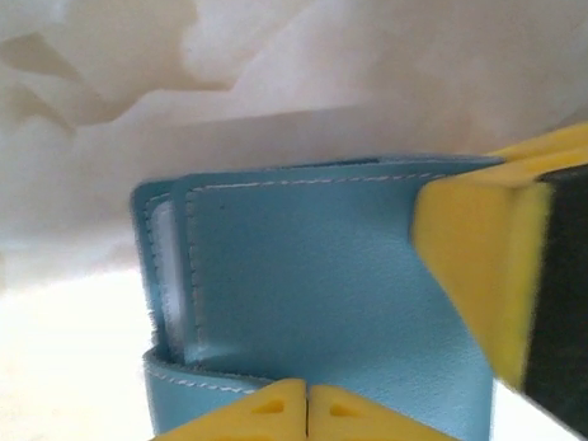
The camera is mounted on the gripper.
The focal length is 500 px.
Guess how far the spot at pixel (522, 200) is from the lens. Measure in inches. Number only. 2.7
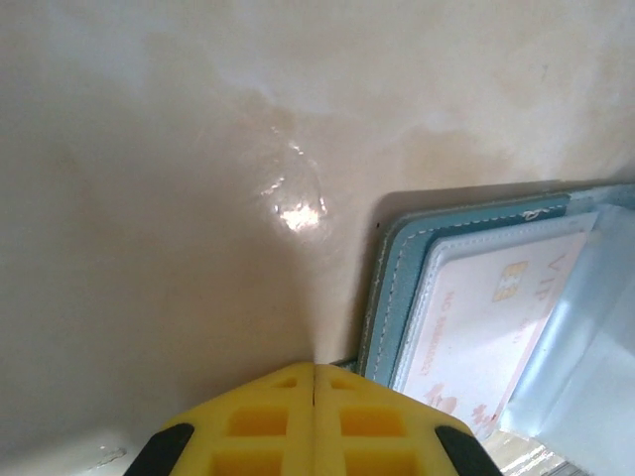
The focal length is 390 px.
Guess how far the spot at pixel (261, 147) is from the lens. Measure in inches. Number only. 2.4
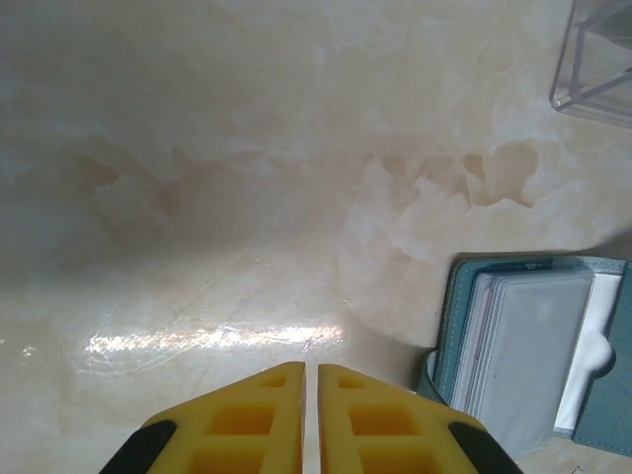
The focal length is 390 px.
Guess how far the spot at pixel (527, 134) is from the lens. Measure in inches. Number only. 6.2
